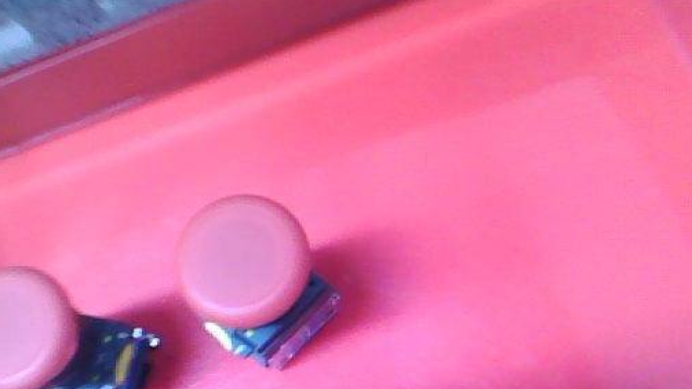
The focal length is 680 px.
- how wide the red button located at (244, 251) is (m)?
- 0.037 m
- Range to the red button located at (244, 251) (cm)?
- 18.6 cm
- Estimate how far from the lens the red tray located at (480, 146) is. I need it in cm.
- 26.2 cm
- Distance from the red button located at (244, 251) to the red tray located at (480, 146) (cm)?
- 12.6 cm
